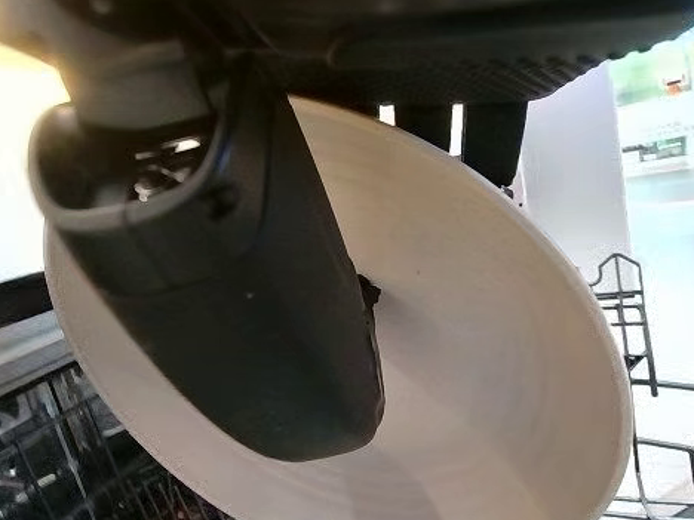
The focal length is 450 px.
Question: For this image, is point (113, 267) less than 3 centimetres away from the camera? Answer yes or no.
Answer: No.

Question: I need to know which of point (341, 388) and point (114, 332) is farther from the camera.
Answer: It would be point (114, 332).

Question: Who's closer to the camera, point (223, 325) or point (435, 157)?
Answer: That's point (223, 325).

